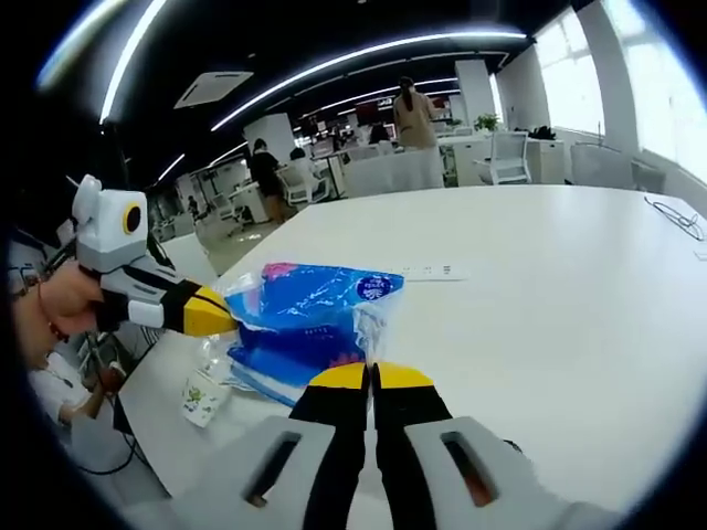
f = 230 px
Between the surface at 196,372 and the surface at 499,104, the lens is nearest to the surface at 196,372.
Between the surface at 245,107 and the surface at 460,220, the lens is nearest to the surface at 460,220.
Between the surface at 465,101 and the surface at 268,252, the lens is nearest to the surface at 268,252.
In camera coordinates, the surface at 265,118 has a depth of 478 cm.
